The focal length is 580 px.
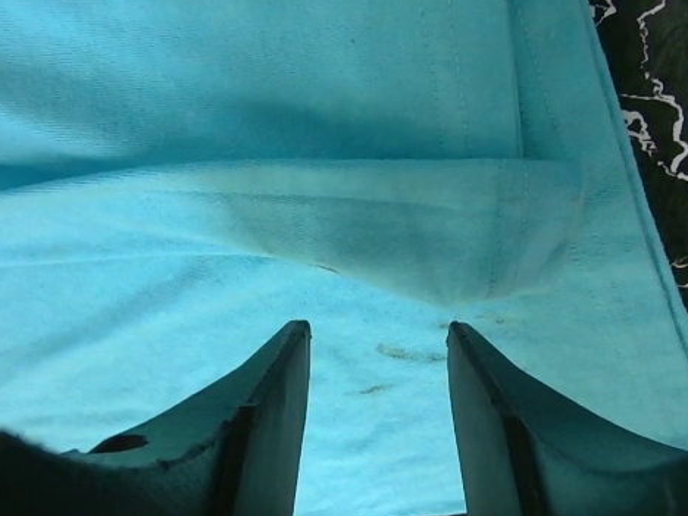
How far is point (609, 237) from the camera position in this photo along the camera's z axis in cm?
15.3

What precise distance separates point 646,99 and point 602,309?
67 mm

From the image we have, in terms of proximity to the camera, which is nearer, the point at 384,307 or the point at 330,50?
the point at 330,50

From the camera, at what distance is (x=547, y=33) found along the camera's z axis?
0.123 m

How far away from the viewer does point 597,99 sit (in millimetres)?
130

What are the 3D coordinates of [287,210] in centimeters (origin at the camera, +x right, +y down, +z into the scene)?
(-1.6, -1.3, 16.3)

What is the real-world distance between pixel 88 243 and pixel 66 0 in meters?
0.075

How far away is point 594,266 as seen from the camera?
161mm

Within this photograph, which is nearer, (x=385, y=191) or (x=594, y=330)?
(x=385, y=191)

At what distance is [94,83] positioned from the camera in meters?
0.150

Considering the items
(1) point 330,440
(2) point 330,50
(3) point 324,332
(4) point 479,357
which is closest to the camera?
(4) point 479,357

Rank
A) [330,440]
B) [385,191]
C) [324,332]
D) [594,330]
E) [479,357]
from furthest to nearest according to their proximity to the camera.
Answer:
1. [330,440]
2. [324,332]
3. [594,330]
4. [385,191]
5. [479,357]

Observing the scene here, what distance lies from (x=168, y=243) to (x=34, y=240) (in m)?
0.046

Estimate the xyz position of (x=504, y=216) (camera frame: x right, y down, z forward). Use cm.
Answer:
(4.3, -1.1, 15.1)

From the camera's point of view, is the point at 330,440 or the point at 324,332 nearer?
the point at 324,332

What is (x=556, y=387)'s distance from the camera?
0.196 m

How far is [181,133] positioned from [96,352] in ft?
0.376

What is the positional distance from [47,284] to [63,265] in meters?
0.014

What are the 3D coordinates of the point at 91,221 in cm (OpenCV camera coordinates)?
(-7.5, -1.1, 17.7)

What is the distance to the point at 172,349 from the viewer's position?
219 mm

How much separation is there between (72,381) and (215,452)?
0.659ft

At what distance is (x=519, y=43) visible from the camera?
0.411 ft

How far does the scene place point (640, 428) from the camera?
8.01 inches
